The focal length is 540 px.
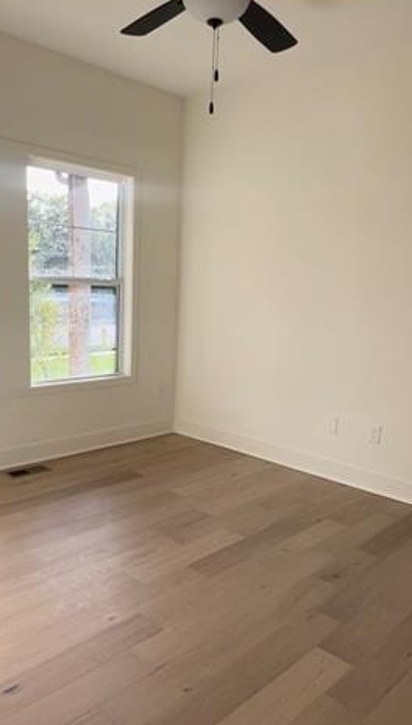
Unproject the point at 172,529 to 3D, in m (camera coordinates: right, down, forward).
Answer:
(-0.18, 0.89, 2.83)

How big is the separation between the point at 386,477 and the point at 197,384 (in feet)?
5.75

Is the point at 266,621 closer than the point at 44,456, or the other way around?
the point at 266,621

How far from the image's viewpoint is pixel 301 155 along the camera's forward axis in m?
3.74

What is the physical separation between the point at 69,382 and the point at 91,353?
33cm

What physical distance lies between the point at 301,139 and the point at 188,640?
3177mm

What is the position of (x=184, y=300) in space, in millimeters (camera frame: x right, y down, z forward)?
(-179, -521, 4622)

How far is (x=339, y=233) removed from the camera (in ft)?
11.8

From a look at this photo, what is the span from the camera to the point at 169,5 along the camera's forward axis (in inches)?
93.1

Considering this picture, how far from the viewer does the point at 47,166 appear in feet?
12.3

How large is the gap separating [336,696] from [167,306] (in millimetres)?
3380

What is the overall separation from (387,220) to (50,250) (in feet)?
7.44

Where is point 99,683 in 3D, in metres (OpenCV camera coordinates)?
(-0.35, 1.05, 1.71)

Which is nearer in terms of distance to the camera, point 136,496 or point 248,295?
point 136,496

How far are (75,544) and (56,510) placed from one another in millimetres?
457

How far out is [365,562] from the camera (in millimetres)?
2561

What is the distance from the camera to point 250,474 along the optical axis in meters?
3.72

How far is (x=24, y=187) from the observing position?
11.7ft

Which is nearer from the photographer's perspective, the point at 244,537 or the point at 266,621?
the point at 266,621

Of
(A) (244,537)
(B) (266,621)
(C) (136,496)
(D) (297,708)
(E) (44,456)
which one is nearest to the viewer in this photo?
(D) (297,708)

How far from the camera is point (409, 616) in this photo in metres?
2.13

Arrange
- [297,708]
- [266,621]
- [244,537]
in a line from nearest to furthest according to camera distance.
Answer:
[297,708], [266,621], [244,537]

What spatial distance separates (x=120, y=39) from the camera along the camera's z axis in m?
3.34
